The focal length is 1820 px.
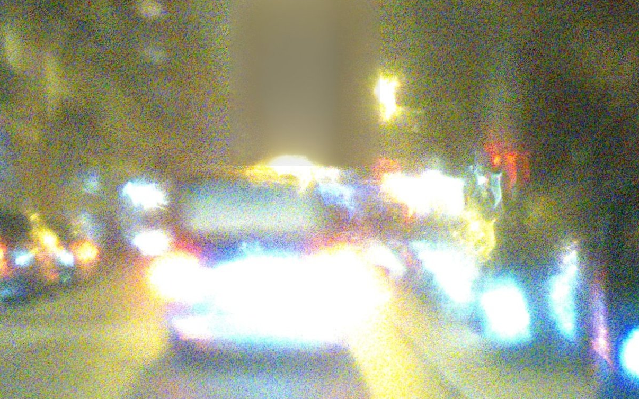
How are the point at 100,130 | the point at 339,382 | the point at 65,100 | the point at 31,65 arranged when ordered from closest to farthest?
the point at 339,382
the point at 31,65
the point at 65,100
the point at 100,130

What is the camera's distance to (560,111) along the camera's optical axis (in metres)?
60.7

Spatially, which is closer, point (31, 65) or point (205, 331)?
point (205, 331)

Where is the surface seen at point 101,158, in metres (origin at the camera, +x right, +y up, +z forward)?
(-8.23, 1.54, 68.42)

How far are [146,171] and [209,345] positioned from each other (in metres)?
51.4

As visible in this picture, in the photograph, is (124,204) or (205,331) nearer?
(205,331)

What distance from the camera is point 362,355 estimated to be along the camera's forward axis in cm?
1782

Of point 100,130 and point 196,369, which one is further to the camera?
point 100,130

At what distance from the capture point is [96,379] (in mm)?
16649

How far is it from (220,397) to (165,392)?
564 mm

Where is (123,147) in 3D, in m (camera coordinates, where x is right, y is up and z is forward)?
(-7.41, 1.97, 68.60)

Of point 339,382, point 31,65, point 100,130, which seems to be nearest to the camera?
point 339,382

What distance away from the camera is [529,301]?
1836cm

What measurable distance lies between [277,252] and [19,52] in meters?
35.7

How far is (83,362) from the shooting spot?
18804 mm

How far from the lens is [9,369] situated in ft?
59.7

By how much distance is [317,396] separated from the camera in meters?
15.3

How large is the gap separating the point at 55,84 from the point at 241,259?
43.3m

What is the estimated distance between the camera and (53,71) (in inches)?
2346

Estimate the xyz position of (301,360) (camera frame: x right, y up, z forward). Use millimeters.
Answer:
(-182, -1600, 18094)

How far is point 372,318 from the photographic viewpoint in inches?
696

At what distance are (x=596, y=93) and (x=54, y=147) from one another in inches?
710

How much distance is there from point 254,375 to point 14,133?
2922 centimetres
